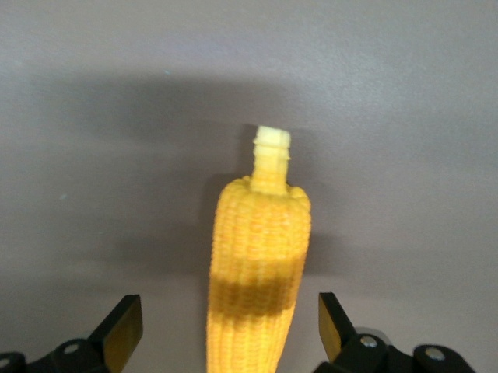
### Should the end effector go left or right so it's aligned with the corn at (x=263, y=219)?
To line up with the corn at (x=263, y=219), the gripper must shift right.

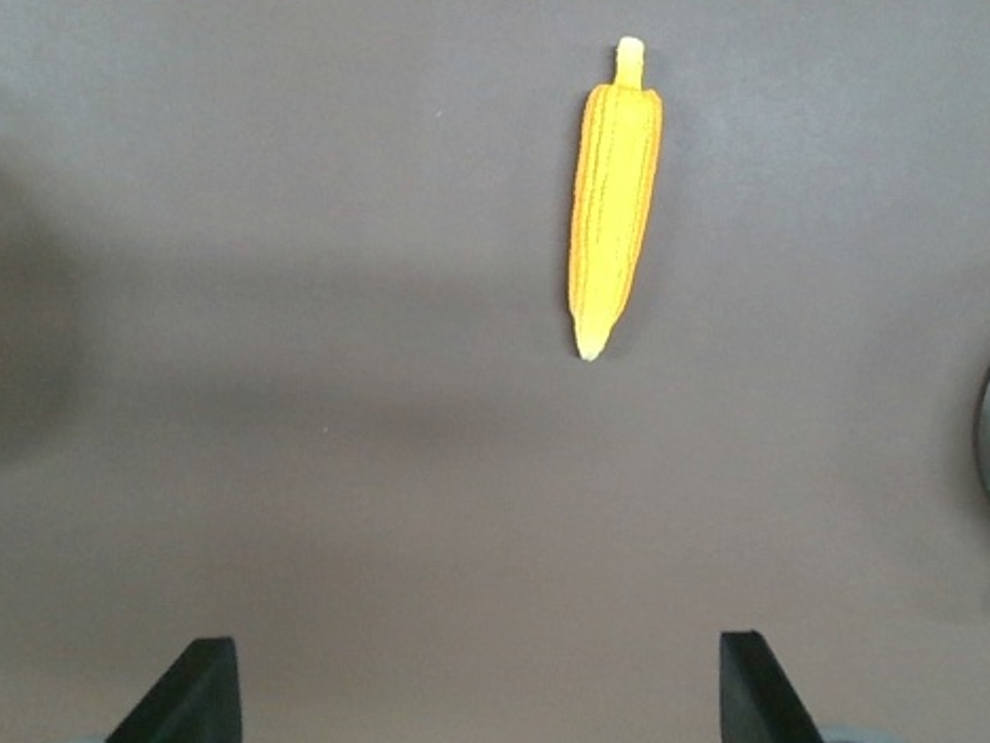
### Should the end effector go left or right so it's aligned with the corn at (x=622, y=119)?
To line up with the corn at (x=622, y=119), the gripper must shift right.

